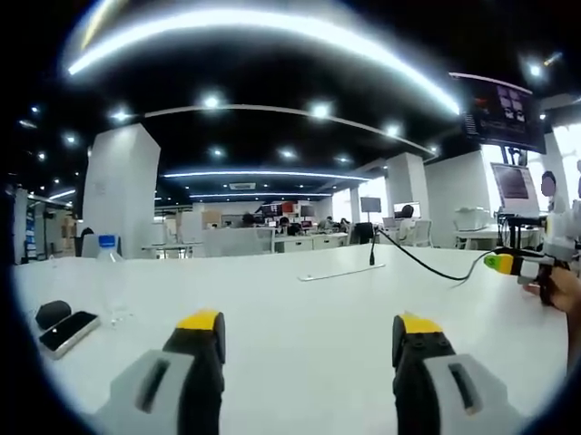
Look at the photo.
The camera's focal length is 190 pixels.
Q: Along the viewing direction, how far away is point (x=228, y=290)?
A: It's 43.3 centimeters away.
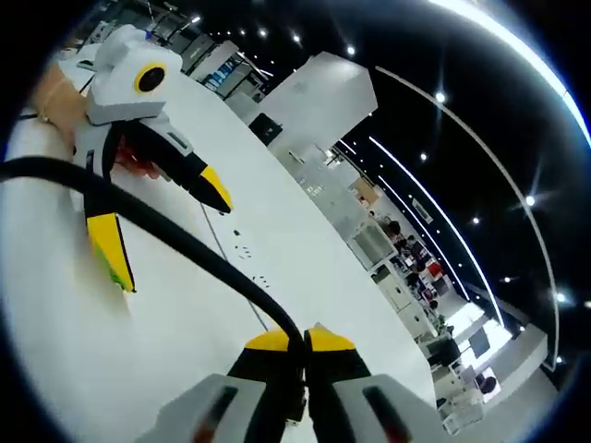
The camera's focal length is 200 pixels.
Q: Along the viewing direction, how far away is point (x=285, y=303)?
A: It's 23.0 centimeters away.
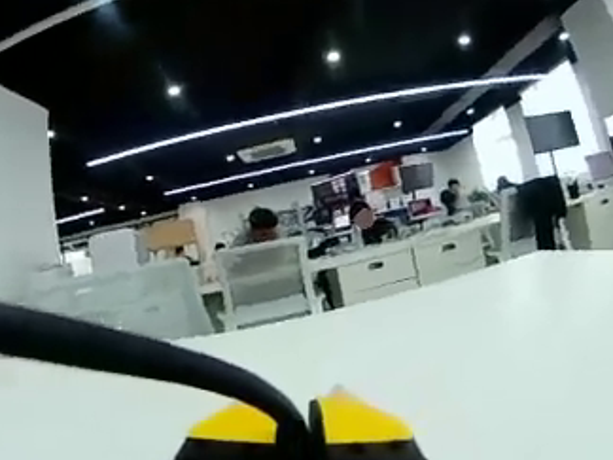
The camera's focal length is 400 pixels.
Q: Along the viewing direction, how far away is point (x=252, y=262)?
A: It's 196.7 centimeters away.
